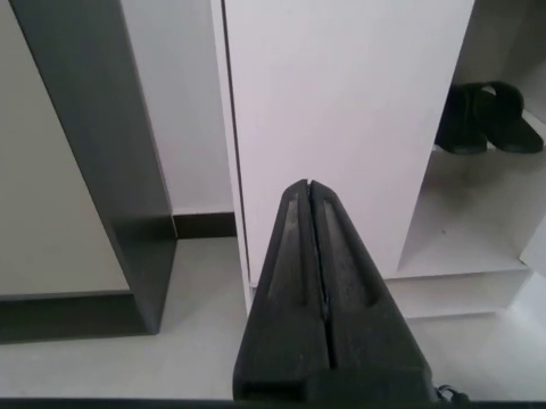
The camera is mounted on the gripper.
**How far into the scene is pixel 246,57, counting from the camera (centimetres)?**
36.9

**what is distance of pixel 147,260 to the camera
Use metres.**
0.646

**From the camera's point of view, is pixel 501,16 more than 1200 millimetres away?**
No

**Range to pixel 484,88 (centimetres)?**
58.1

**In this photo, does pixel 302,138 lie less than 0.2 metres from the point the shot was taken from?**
No

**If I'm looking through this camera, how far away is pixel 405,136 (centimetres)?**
43.8

